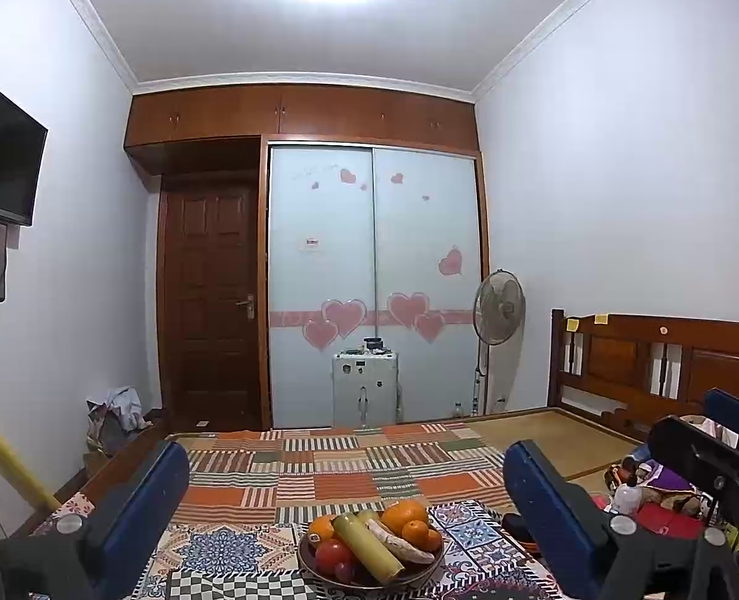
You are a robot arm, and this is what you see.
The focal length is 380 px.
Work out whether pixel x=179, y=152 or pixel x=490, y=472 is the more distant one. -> Pixel x=179, y=152
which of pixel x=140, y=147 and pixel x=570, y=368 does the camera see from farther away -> Pixel x=140, y=147
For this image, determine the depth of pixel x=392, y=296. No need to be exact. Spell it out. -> Eight feet
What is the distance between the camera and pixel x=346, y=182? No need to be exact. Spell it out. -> Eight feet
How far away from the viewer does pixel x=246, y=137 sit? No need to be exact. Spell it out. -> Eight feet
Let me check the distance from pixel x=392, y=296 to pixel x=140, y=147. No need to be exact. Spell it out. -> Seven feet
